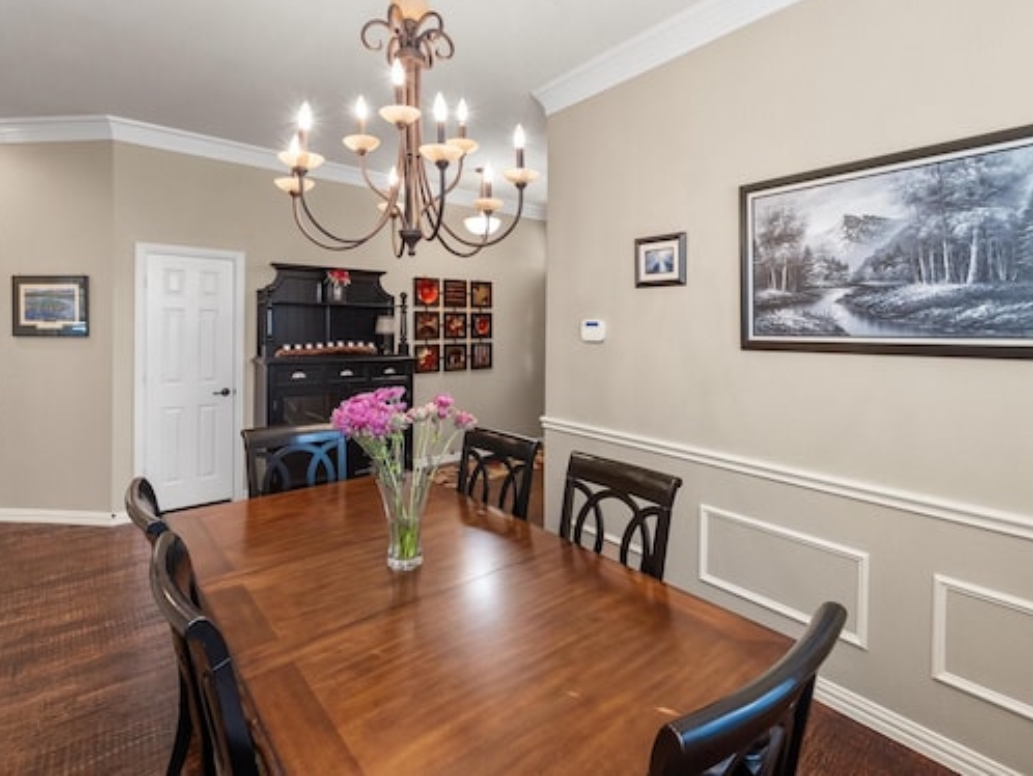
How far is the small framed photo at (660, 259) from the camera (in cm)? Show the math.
Edges: (660, 235), (660, 286)
Real size ≈ 24.1 cm
Size in pixels = 286 − 235 = 51 px
Focal length ≈ 570 px
Depth = focal length × real size ÷ size in pixels = 570 × 24.1 ÷ 51 = 269.4 cm
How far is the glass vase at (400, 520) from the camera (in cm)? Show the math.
Edges: (404, 470), (408, 571)
Real size ≈ 27.7 cm
Size in pixels = √((408 − 404)² + (571 − 470)²) = 101 px
Depth = focal length × real size ÷ size in pixels = 570 × 27.7 ÷ 101 = 156.3 cm
